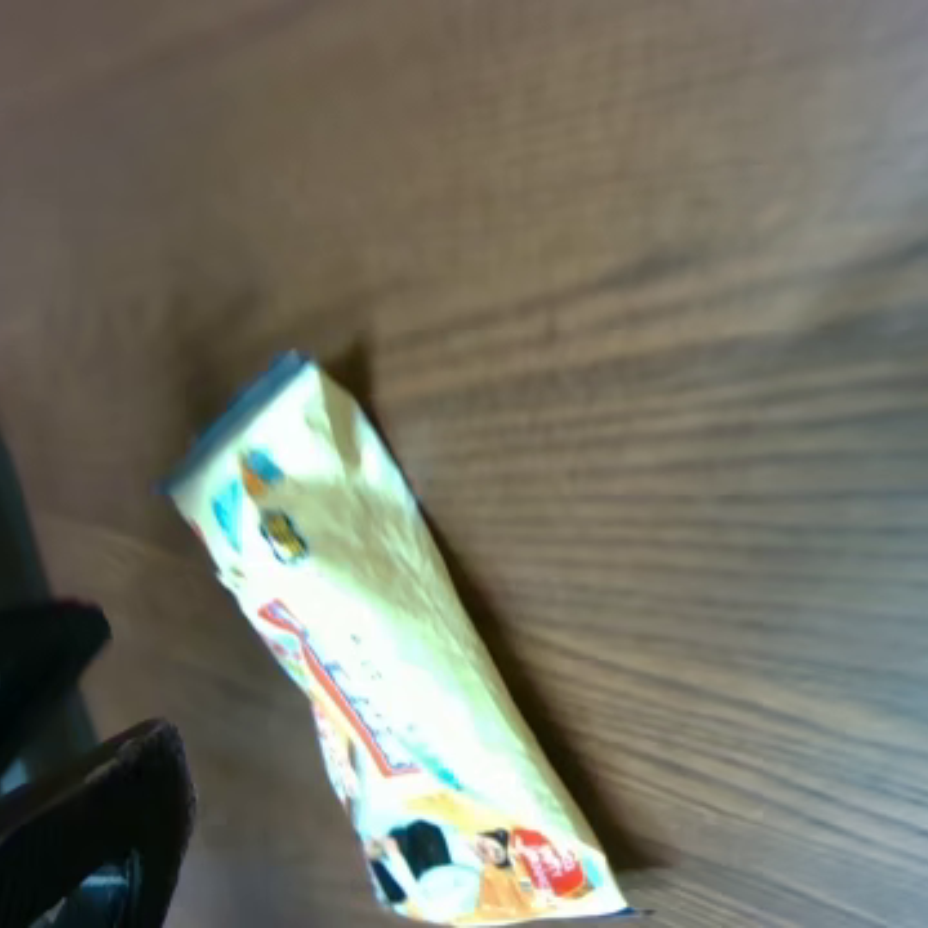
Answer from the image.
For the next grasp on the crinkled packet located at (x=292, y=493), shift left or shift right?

Left, I think.

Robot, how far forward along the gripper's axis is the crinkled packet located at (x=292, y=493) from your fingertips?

The crinkled packet located at (x=292, y=493) is 17.8 cm ahead.

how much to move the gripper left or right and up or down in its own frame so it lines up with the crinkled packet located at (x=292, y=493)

To line the gripper up with the crinkled packet located at (x=292, y=493) in its own frame, it should move 10.1 cm left and 5.6 cm down.

